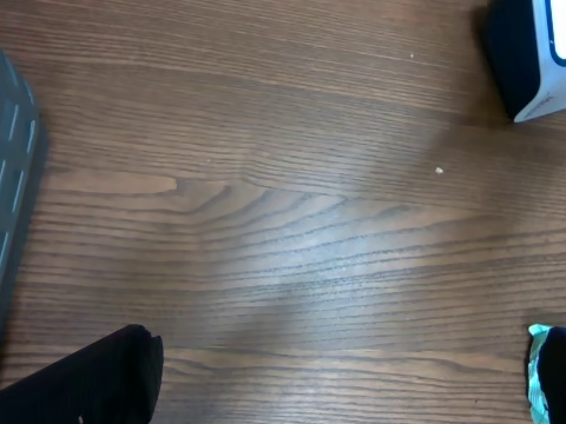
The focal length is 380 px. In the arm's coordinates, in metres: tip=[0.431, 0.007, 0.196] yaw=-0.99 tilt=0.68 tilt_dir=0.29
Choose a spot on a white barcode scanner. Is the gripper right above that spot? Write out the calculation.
White barcode scanner: pixel (550, 37)
Spot straight below the gripper: (273, 307)
Gap right in the image ≈ 0.204 m
Gap up in the image ≈ 0.212 m
Image right, in the arm's axes = (cos(yaw), sin(yaw)) = (cos(-0.99), sin(-0.99)) = (0.549, -0.836)
Image up, in the arm's axes = (-sin(yaw), cos(yaw)) = (0.836, 0.549)
Move = gap right × image right + gap up × image up = 0.204 × (0.549, -0.836) + 0.212 × (0.836, 0.549) = (0.289, -0.054) m
New position = tip + move = (0.431, 0.007) + (0.289, -0.054) = (0.720, -0.047) m
Length of the move = √(0.289² + (-0.054)²) = 0.294 m
Lined up (within 0.02 m)? 0.294 ≥ 0.02, so no
